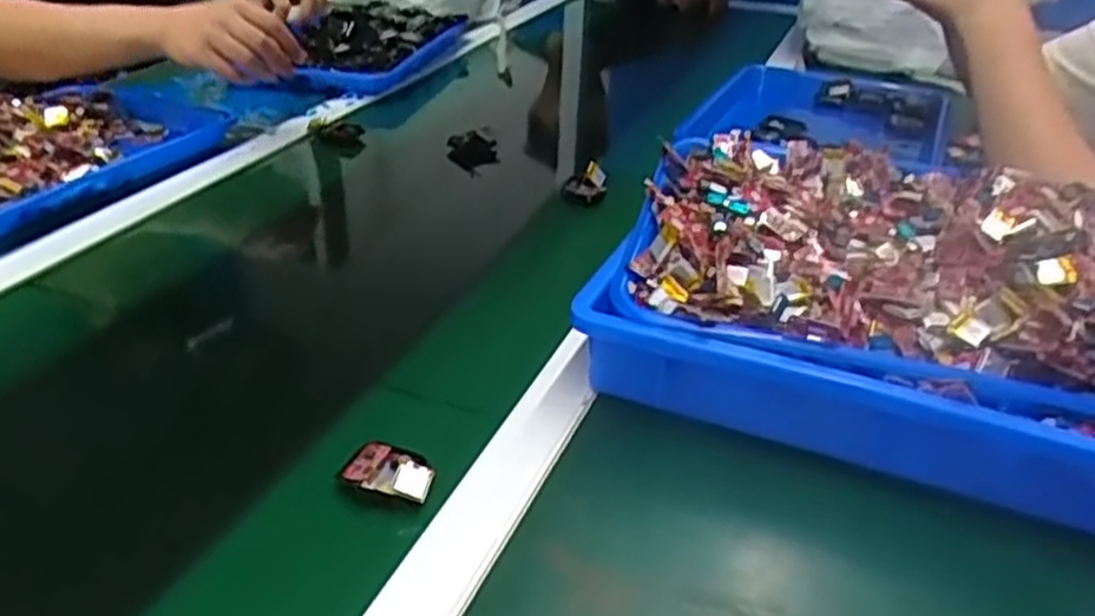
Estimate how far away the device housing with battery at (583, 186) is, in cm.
84.6
